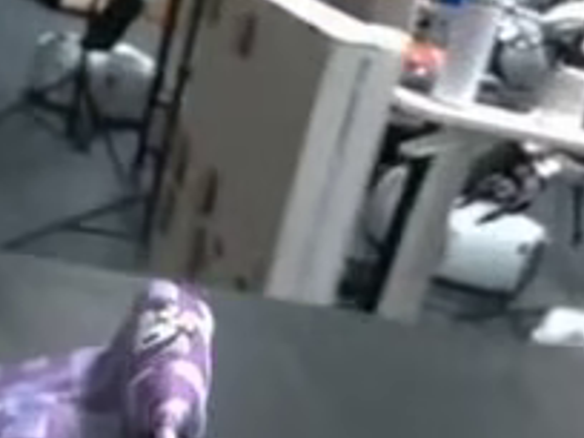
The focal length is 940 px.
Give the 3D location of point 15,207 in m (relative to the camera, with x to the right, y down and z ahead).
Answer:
(-0.854, -0.036, 2.814)

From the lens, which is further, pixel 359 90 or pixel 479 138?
pixel 479 138

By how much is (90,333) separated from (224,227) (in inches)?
44.68

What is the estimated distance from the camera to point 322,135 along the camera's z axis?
1.38m

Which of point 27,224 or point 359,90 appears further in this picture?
point 27,224

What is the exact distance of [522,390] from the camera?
63.4 cm

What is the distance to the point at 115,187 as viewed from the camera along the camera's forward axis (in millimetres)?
3236

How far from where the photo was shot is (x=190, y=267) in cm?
184.7

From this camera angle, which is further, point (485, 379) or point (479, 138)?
point (479, 138)

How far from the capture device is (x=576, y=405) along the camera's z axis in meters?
0.64

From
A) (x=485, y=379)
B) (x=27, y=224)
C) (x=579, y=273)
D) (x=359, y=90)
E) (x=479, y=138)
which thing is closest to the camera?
(x=485, y=379)

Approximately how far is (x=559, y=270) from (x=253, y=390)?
330.7 centimetres

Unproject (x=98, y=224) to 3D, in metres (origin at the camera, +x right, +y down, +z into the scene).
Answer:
(-0.595, 0.018, 2.834)

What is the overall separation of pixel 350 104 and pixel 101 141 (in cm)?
244.7

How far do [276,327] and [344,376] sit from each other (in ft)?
0.18

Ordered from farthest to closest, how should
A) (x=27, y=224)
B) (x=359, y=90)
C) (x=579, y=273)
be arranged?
1. (x=579, y=273)
2. (x=27, y=224)
3. (x=359, y=90)

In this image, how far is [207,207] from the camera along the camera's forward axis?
5.856ft

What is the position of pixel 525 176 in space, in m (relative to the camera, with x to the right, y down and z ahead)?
(0.544, -0.101, 2.381)

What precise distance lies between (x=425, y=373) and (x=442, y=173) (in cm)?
106.3

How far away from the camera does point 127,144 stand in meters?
3.72

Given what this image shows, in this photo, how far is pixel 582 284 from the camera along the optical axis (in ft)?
11.76

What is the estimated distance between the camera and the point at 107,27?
3.87 m

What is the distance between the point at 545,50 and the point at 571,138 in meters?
1.49
